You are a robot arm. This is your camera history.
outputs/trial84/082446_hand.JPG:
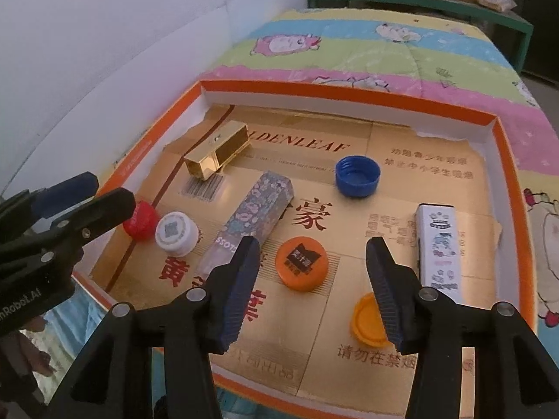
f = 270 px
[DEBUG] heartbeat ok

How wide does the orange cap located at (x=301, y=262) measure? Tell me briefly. Somewhere near 2.9 centimeters.
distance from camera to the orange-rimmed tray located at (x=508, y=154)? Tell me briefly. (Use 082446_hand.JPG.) It's 16.1 centimeters away.
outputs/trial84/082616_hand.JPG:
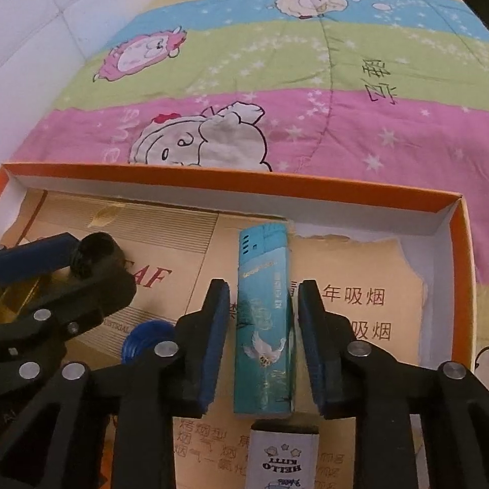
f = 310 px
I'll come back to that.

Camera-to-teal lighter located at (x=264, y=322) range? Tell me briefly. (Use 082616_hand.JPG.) 11.3 centimeters, roughly.
